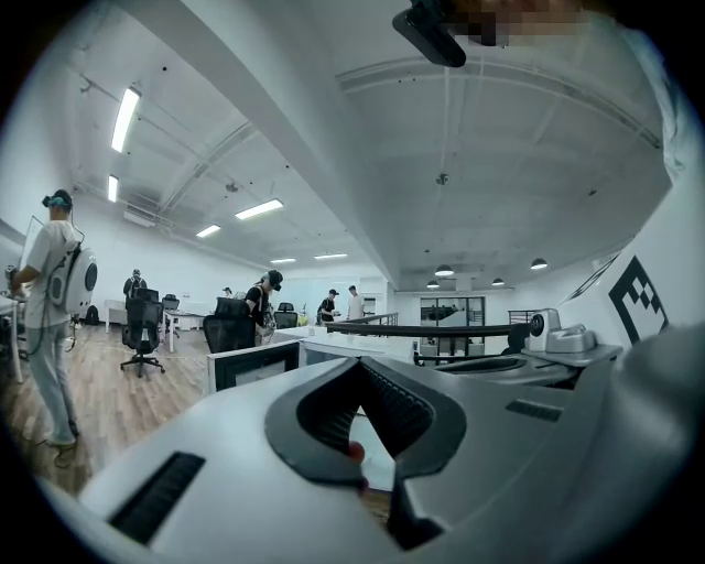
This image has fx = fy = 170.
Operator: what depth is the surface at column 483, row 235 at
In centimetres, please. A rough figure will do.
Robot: Around 398 centimetres.
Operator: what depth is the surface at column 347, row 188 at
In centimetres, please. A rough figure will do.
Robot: Around 150 centimetres.
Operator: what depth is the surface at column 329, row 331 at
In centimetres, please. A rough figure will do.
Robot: Around 140 centimetres.
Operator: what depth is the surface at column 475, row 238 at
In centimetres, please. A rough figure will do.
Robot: Around 421 centimetres.
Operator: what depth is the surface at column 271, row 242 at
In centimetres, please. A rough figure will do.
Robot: Around 569 centimetres.
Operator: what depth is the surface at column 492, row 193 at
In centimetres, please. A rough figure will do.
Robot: Around 252 centimetres.
